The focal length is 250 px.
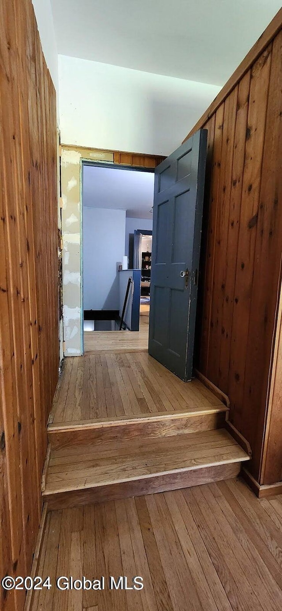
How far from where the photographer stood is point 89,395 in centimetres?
184

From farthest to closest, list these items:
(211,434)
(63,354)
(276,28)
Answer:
(63,354) > (211,434) > (276,28)

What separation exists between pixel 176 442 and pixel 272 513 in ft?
1.92

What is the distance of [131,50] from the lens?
81.0 inches

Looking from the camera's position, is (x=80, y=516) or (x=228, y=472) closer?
(x=80, y=516)

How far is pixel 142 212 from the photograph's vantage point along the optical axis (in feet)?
20.6

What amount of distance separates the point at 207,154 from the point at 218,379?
67.8 inches

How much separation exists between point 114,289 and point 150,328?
3.79 metres

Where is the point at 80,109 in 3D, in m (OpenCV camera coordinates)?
(-0.54, -1.74, 2.21)

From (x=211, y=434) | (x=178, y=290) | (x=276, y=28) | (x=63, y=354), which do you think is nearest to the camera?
(x=276, y=28)

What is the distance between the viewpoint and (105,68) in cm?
221

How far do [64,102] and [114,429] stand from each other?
267 cm

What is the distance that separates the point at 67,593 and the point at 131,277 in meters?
4.13

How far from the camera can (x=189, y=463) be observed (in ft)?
4.62

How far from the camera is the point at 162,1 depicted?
1654mm

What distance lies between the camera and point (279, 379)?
1.30m

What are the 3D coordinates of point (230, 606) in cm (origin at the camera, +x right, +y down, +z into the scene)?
(34, 113, 94)

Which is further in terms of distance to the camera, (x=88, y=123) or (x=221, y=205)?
(x=88, y=123)

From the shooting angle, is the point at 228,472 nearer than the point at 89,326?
Yes

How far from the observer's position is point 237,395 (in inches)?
62.7

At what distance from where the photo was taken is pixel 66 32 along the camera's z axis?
1.91m

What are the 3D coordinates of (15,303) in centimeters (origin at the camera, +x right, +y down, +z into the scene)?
(-41, -1, 82)

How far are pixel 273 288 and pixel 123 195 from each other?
4.28 m
